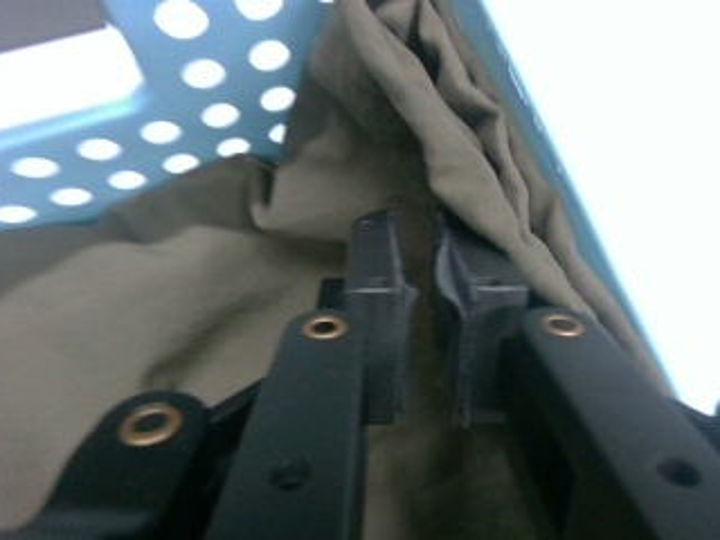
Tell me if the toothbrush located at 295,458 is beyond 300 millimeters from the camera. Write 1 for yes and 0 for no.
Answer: No toothbrush visible.
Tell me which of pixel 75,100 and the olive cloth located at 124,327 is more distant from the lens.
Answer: olive cloth located at 124,327
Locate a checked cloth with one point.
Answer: Checked cloth not visible.
